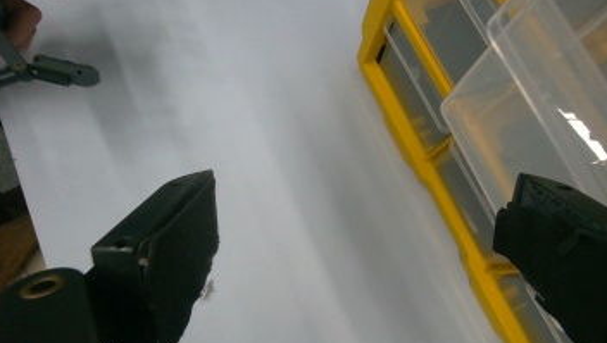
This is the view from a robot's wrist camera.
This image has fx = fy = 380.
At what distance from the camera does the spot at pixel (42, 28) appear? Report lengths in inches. 16.5 inches
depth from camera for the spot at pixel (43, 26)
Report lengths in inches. 16.5 inches
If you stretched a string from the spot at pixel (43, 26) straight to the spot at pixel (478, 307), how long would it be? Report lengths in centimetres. 54.2 centimetres
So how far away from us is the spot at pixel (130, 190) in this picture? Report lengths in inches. 14.8 inches
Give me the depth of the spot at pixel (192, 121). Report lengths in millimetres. 398 millimetres
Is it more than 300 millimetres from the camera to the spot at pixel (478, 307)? yes
